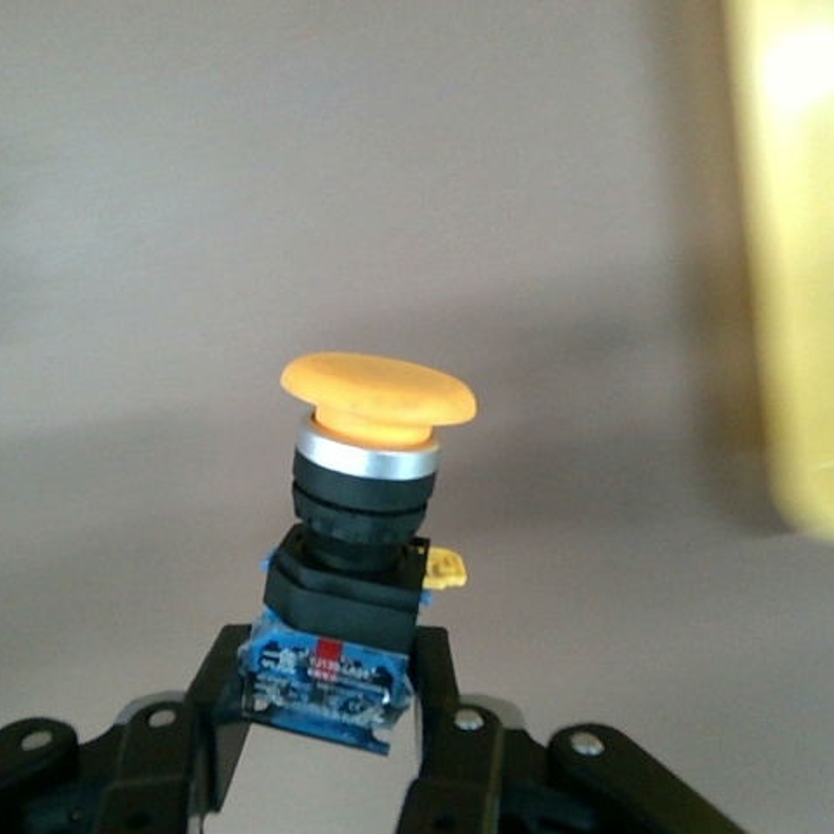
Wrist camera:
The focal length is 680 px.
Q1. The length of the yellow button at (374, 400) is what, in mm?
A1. 40 millimeters

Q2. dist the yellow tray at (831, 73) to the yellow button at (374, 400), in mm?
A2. 254 millimeters

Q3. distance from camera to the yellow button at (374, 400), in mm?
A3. 132 millimeters

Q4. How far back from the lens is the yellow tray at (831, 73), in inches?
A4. 10.2 inches

